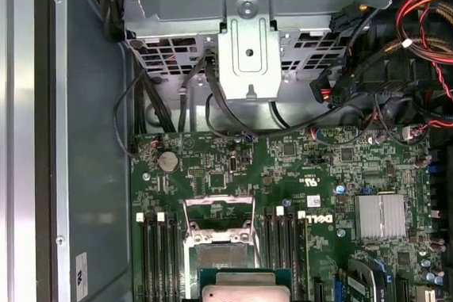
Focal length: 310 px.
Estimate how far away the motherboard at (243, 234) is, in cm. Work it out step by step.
True span ≈ 31.0 cm
Endpoints: (132, 228), (445, 246)
Apparent span = √((445 − 132)² + (246 − 228)²) = 314 px
Depth = focal length × true span / apparent span = 310 × 31.0 / 314 = 30.6 cm
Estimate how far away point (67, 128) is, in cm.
17.5
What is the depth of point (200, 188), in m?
0.321
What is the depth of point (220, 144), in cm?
32.2
